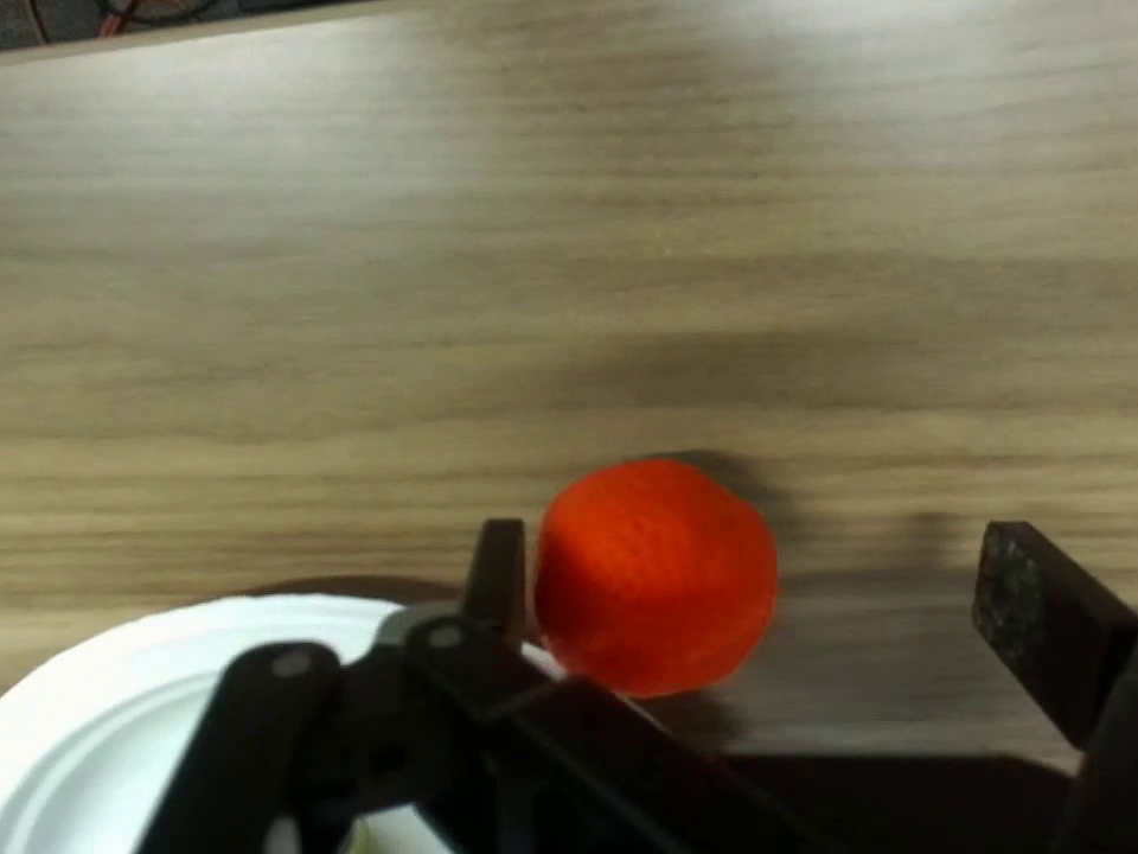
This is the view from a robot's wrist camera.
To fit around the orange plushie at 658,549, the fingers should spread 4.3 centimetres.
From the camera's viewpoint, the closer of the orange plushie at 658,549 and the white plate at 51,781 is the orange plushie.
